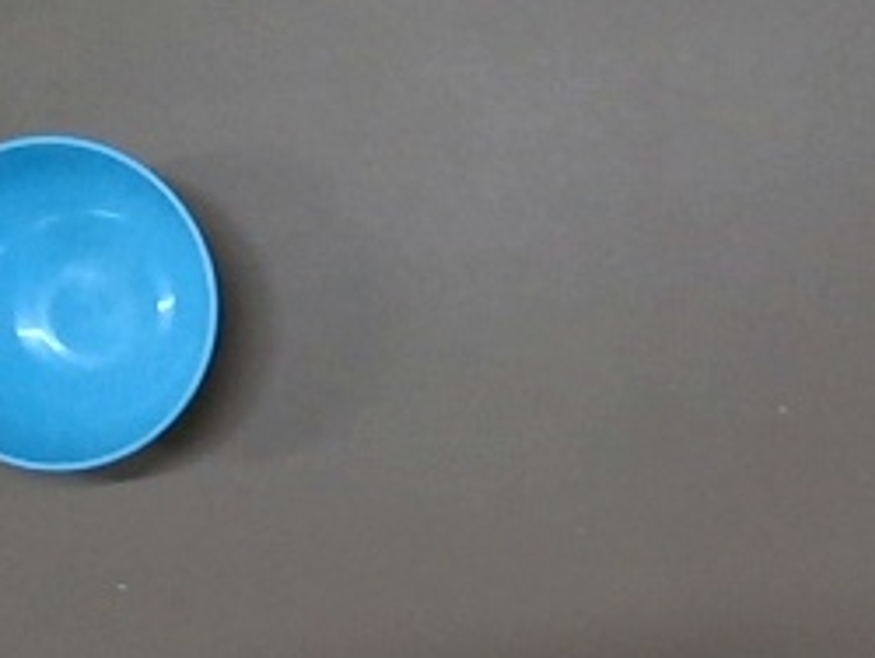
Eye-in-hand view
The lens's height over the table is 0.59 metres.
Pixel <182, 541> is 0.00 metres above the table.
